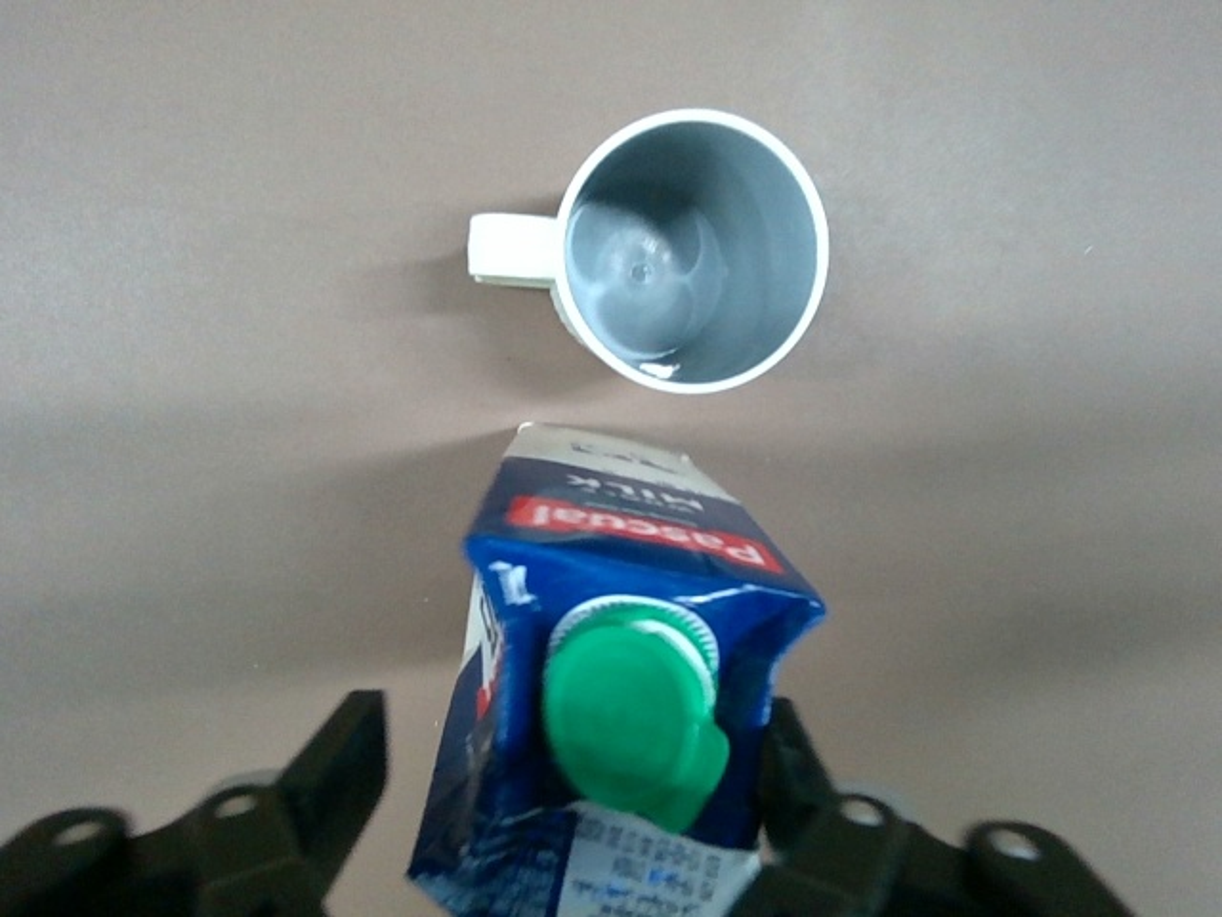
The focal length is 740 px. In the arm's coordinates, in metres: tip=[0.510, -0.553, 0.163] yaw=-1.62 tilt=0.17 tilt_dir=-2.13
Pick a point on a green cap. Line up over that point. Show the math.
Green cap: at (631, 719)
Where the gripper would land: (570, 746)
Gap right in the image ≈ 0.009 m
Gap up in the image ≈ 0.023 m
Image right, in the arm's axes = (cos(yaw), sin(yaw)) = (cos(-1.62), sin(-1.62)) = (-0.049, -0.999)
Image up, in the arm's axes = (-sin(yaw), cos(yaw)) = (0.999, -0.049)
Move = gap right * image right + gap up * image up = 0.009 * (-0.049, -0.999) + 0.023 * (0.999, -0.049) = (0.023, -0.010) m
Goal = tip + move = (0.510, -0.553) + (0.023, -0.010) = (0.533, -0.563) m
Length of the move = sqrt(0.023^2 + (-0.010)^2) = 0.025 m
Lined up to begin with (within 0.02 m)? 0.025 >= 0.02, so no
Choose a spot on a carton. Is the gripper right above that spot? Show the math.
Carton: at (631, 554)
Where the gripper would land: (570, 746)
Gap right in the image ≈ 0.013 m
Gap up in the image ≈ 0.048 m
Image right, in the arm's axes = (cos(yaw), sin(yaw)) = (cos(-1.62), sin(-1.62)) = (-0.049, -0.999)
Image up, in the arm's axes = (-sin(yaw), cos(yaw)) = (0.999, -0.049)
Move = gap right * image right + gap up * image up = 0.013 * (-0.049, -0.999) + 0.048 * (0.999, -0.049) = (0.047, -0.015) m
Goal = tip + move = (0.510, -0.553) + (0.047, -0.015) = (0.557, -0.568) m
Length of the move = sqrt(0.047^2 + (-0.015)^2) = 0.049 m
Lined up (within 0.02 m)? 0.049 >= 0.02, so no
